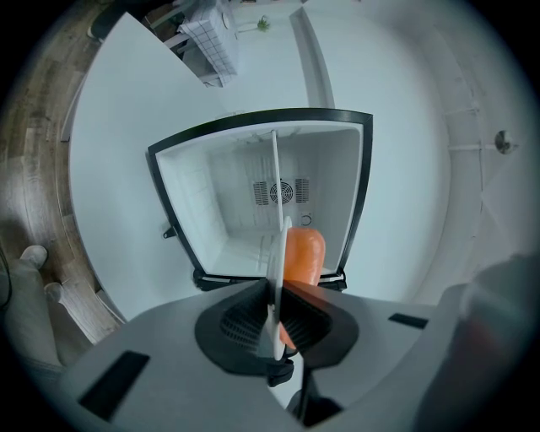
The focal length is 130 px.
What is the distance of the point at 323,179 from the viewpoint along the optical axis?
0.39 m

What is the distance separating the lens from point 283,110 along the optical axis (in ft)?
0.56

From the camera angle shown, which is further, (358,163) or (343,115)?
(358,163)

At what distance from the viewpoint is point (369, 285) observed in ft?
3.49

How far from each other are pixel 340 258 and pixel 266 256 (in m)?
0.23

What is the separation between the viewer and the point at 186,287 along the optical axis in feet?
1.08

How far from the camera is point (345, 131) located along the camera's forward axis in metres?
0.19

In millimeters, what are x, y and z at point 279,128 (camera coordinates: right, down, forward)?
(14, -152, 197)

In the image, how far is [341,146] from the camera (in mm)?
233

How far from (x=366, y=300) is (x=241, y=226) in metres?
0.50

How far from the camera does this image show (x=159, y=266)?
24.7 centimetres

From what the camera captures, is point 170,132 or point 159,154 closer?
point 159,154

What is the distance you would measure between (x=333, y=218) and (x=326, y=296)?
30.0 cm

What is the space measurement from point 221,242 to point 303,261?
43.4cm

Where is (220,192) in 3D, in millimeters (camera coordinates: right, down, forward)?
(-193, -87, 460)

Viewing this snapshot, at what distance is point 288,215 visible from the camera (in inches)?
19.24

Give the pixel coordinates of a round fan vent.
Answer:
(281, 192)

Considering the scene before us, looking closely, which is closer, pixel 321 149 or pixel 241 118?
pixel 241 118
